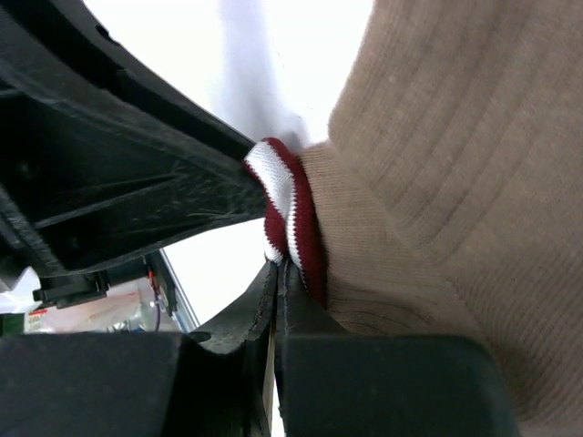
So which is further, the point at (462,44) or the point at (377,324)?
The point at (377,324).
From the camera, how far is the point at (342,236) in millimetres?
Approximately 121 mm.
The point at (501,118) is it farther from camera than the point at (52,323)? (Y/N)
N.
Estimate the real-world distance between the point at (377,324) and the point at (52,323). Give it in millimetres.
Approximately 891 mm.
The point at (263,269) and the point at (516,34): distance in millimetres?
Approximately 98 mm.
